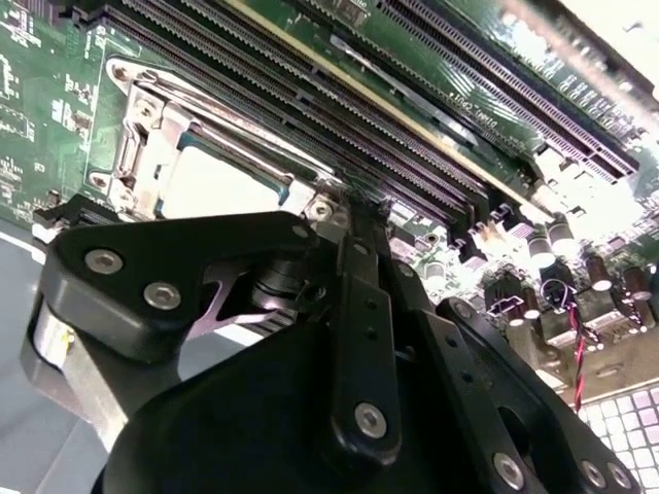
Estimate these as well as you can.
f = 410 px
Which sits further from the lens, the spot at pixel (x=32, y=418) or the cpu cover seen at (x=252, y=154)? spot at pixel (x=32, y=418)
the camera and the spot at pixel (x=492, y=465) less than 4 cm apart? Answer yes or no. No.
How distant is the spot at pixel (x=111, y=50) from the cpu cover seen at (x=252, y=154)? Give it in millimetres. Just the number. 54
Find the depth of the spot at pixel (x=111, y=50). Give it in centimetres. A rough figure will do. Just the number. 13
